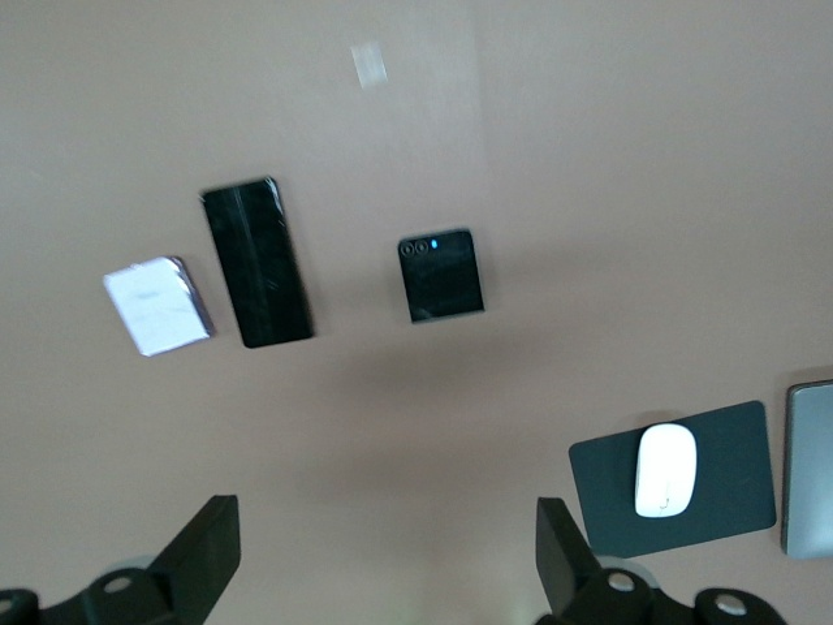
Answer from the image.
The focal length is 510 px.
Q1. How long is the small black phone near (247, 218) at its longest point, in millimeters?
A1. 154 millimeters

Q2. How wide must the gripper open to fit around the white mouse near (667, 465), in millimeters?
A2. 59 millimeters

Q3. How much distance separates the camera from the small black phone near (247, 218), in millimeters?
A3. 466 millimeters

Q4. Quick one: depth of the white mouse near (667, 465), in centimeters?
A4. 51.6 centimeters

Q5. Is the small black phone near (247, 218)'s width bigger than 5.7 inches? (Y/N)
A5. N

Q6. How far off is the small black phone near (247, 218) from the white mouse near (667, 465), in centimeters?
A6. 48.3 centimeters

